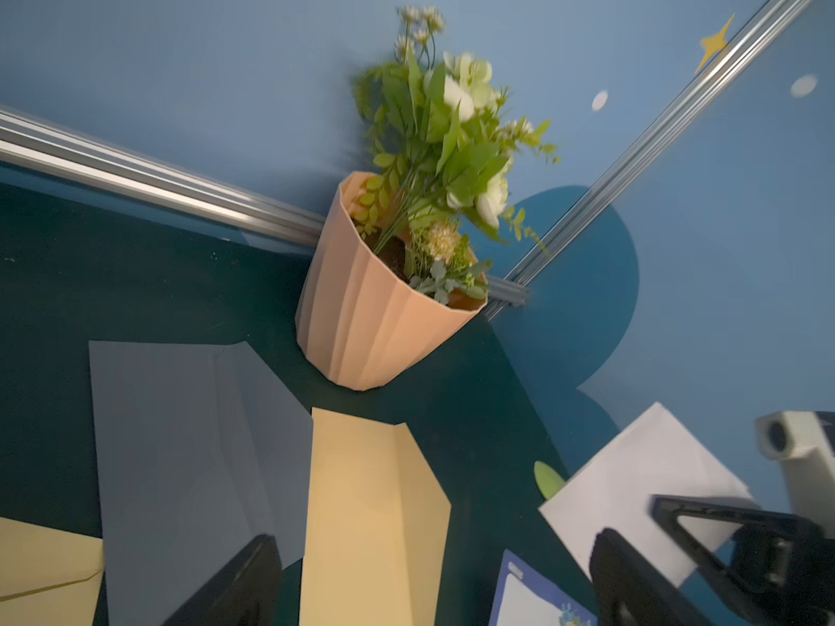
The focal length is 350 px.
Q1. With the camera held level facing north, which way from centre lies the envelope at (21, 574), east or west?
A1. west

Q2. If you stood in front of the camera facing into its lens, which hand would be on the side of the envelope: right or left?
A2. right

